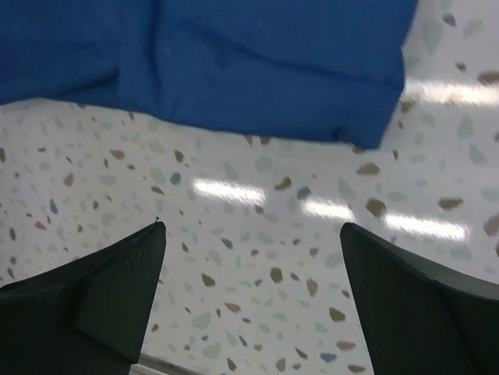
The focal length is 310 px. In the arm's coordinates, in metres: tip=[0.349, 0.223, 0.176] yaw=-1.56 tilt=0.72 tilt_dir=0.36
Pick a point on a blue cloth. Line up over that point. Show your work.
Blue cloth: pixel (300, 69)
Going straight down, the gripper lands at: (303, 178)
Error right in the image ≈ 0.001 m
Error up in the image ≈ 0.093 m
Image right, in the arm's axes = (cos(yaw), sin(yaw)) = (cos(-1.56), sin(-1.56)) = (0.011, -1.000)
Image up, in the arm's axes = (-sin(yaw), cos(yaw)) = (1.000, 0.011)
Move = error right × image right + error up × image up = 0.001 × (0.011, -1.000) + 0.093 × (1.000, 0.011) = (0.093, 0.000) m
Goal = tip + move = (0.349, 0.223) + (0.093, 0.000) = (0.442, 0.223) m
Distance to move = √(0.093² + 0.000²) = 0.093 m
Already lined up (within 0.02 m)? 0.093 ≥ 0.02, so no
